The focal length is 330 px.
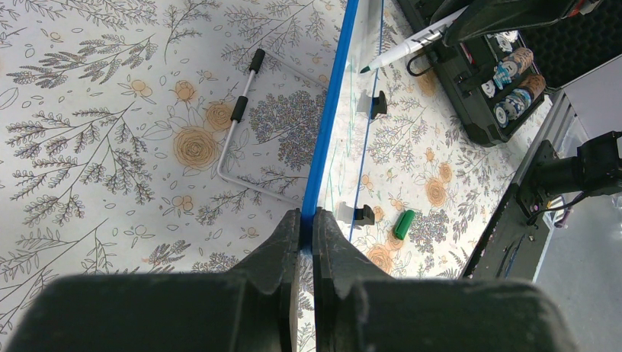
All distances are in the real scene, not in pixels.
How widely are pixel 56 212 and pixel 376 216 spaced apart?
30.9 centimetres

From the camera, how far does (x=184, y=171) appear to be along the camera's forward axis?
0.292 meters

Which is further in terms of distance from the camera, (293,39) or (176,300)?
(293,39)

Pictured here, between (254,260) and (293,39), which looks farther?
(293,39)

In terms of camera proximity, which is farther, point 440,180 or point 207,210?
point 440,180

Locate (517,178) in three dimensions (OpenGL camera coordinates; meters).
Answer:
(0.372, -0.005, -0.580)

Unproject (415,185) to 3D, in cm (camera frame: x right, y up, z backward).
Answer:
(14.1, -1.3, -44.0)

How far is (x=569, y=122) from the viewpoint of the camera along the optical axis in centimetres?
75.9

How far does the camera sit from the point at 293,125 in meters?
0.362

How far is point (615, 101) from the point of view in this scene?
28.81 inches

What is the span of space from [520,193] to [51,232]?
642mm

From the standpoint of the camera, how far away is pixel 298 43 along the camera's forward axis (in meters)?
0.390

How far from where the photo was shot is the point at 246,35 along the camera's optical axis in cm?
35.5

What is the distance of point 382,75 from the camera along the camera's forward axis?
45.3cm

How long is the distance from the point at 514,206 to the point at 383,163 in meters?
0.300

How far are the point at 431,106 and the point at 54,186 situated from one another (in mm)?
465

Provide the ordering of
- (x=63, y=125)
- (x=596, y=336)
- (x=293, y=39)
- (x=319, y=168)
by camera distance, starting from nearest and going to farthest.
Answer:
(x=319, y=168) < (x=63, y=125) < (x=293, y=39) < (x=596, y=336)

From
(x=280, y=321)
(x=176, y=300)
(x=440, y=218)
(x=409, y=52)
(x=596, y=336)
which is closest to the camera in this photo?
(x=176, y=300)

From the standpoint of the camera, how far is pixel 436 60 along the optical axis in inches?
19.40

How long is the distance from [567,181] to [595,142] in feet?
0.249

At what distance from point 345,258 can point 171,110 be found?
262 millimetres

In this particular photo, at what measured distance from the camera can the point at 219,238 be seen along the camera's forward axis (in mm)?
296

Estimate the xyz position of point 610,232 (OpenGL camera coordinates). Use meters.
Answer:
(0.700, -0.133, -0.746)
